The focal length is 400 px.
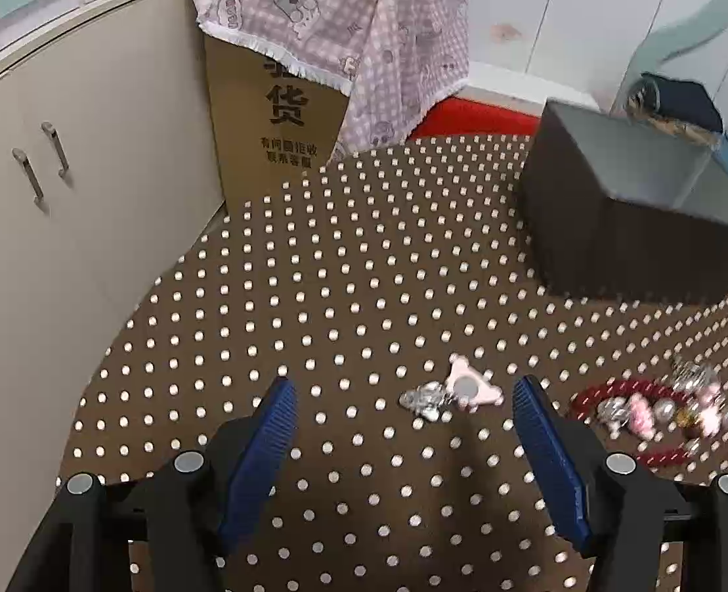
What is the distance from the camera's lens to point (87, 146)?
1.845ft

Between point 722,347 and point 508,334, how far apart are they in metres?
0.151

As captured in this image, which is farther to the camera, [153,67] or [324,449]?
[153,67]

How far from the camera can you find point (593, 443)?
0.078 metres

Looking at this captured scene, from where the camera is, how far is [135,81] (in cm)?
62.0

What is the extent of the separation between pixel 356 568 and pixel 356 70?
730 mm

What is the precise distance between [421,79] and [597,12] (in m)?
0.792

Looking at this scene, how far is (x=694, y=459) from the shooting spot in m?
0.136

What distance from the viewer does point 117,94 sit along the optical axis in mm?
587

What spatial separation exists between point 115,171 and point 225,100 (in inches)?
13.61

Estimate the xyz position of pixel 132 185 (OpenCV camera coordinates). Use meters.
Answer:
(-0.488, -0.221, 0.729)

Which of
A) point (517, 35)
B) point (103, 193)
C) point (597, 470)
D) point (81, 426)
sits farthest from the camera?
point (517, 35)

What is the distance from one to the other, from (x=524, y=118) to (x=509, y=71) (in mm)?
309

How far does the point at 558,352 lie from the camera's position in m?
0.174

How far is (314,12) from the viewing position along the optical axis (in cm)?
61.6

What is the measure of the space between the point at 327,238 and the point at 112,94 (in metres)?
0.669

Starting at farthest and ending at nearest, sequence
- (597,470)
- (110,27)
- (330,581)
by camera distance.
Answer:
(110,27), (330,581), (597,470)

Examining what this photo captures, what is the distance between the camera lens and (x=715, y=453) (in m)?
0.135

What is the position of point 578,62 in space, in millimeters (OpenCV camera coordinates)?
(773, -869, 1171)

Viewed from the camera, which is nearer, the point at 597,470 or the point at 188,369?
the point at 597,470

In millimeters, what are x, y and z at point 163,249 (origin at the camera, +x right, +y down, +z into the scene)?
(-499, -109, 919)

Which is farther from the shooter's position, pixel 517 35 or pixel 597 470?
pixel 517 35

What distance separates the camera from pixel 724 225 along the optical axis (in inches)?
5.59
